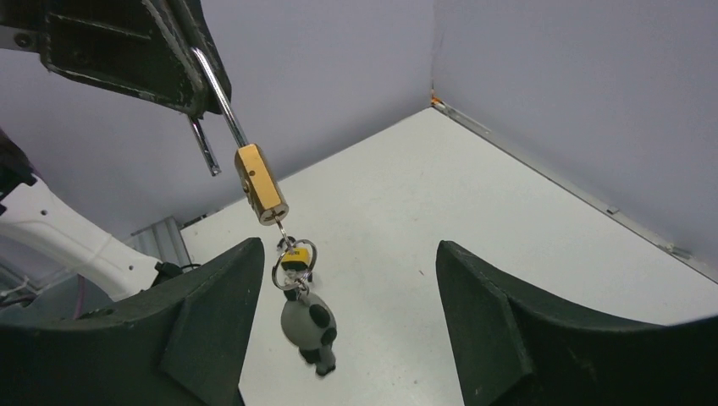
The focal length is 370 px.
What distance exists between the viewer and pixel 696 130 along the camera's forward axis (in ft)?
1.744

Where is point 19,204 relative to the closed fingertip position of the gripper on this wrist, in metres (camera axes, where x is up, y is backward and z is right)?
(0.016, -0.255, -0.372)

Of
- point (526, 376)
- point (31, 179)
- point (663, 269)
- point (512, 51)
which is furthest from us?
point (512, 51)

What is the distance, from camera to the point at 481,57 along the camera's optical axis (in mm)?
821

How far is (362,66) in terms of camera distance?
2.815 feet

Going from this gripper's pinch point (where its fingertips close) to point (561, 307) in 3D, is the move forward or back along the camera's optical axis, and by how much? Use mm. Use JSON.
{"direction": "back", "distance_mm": 69}

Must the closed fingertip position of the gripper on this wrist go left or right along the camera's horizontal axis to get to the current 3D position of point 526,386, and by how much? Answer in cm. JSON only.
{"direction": "right", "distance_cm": 3.7}

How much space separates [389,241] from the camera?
706 mm

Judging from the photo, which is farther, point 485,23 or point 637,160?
point 485,23

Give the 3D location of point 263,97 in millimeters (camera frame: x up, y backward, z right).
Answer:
(220, -769, -194)

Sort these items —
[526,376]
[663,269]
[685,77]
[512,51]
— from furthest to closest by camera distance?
[512,51], [663,269], [685,77], [526,376]

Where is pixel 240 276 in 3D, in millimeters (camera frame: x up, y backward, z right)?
(-24, -118, -37)

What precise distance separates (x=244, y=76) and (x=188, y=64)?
63.5 centimetres

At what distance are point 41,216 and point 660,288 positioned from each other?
2.853 feet

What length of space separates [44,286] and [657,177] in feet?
3.740

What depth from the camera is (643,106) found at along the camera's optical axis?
0.577 m

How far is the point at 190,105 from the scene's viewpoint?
141 mm

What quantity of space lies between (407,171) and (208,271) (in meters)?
0.751

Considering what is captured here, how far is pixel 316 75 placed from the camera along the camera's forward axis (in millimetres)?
807

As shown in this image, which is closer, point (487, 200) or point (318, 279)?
point (318, 279)

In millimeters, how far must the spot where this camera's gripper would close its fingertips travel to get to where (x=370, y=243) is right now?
561

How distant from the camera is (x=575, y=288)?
1.949ft

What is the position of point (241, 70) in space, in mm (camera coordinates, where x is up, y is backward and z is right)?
(256, -712, -223)

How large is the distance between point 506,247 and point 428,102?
53.9cm

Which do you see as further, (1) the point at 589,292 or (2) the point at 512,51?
(2) the point at 512,51

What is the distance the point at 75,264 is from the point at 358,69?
2.178 feet

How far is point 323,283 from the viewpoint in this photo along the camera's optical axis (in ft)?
2.156
